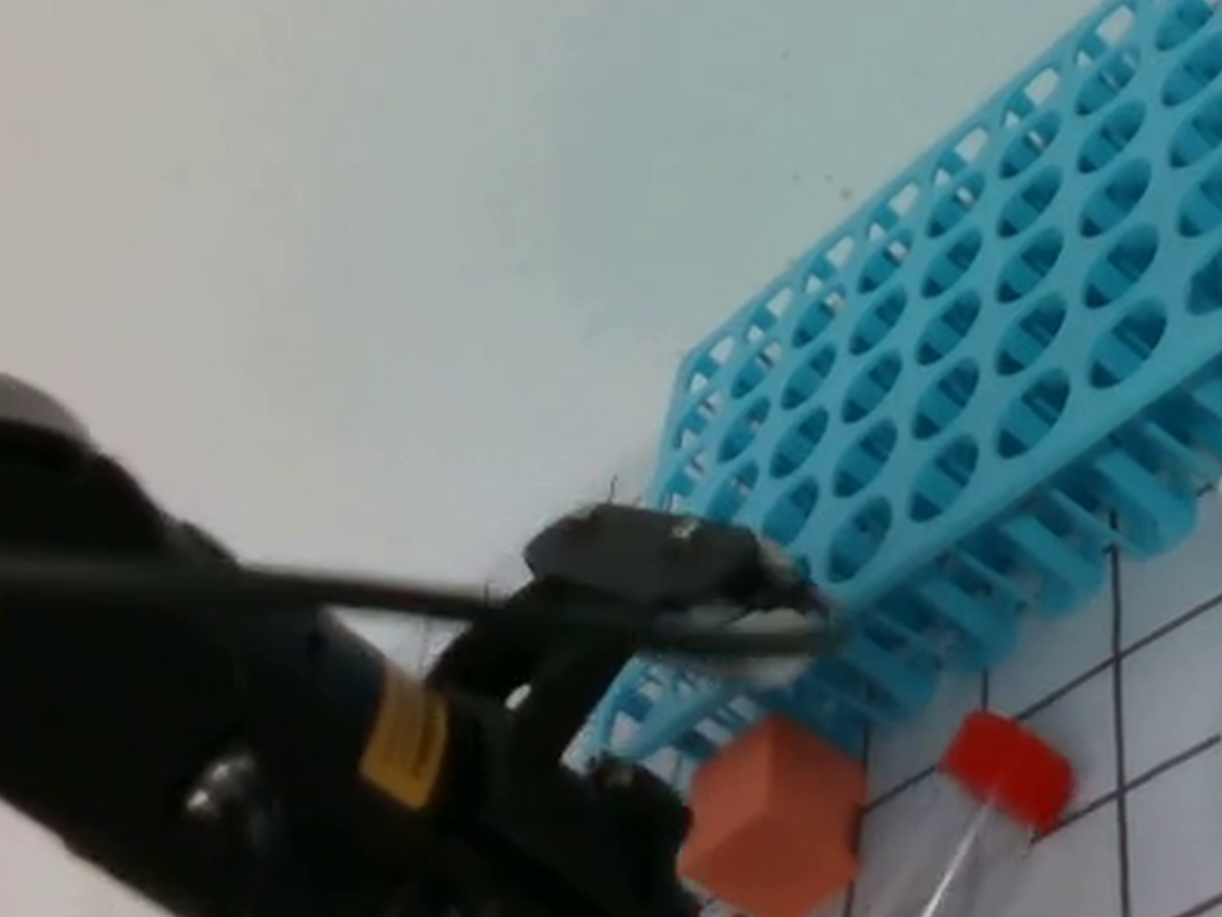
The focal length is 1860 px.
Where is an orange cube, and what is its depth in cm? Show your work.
Location: (776, 801)
Edge pixels: (699, 775), (857, 872)
Span in the image = sqrt((857 - 699)^2 + (872 - 775)^2) = 185 px
True span ≈ 4.8 cm
Depth = focal length * true span / span in the image = 1860 * 4.8 / 185 = 48.3 cm
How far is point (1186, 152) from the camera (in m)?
0.474
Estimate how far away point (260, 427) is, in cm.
78.6
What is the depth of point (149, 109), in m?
0.698
